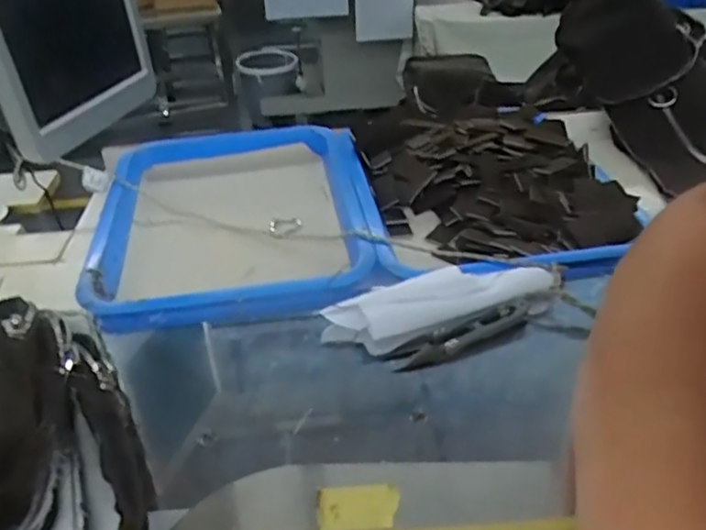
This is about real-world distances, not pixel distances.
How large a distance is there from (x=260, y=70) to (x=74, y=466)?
7.770 feet

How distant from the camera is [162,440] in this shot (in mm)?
599

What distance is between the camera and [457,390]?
0.370 meters

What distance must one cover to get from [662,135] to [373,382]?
1.654 feet

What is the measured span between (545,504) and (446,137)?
397 millimetres

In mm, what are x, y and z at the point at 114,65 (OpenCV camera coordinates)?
(-209, -174, 547)

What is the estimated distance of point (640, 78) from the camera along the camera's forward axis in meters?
0.934

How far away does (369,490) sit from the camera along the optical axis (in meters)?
0.321

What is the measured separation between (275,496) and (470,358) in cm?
14.5

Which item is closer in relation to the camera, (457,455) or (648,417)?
(648,417)

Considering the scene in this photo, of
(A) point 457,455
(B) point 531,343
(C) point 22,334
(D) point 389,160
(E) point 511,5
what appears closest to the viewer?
(C) point 22,334

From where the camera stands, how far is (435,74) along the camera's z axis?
0.778 meters

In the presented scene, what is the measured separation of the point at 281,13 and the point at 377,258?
192.7 cm

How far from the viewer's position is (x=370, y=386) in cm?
38.6

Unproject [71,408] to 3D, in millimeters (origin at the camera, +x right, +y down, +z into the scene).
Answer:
(-133, 68, 296)

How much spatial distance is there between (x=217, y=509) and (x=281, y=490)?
0.109 feet

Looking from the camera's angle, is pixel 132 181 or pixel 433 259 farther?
pixel 132 181

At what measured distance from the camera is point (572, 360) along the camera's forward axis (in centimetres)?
38.0

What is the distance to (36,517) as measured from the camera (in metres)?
0.246

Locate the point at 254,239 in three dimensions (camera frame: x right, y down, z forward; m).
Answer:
(-0.087, -0.022, 0.553)

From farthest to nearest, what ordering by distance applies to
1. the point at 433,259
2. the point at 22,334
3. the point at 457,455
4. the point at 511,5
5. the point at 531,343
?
the point at 511,5 > the point at 433,259 > the point at 531,343 > the point at 457,455 > the point at 22,334

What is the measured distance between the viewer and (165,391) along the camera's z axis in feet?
1.935

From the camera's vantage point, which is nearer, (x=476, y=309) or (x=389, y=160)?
(x=476, y=309)
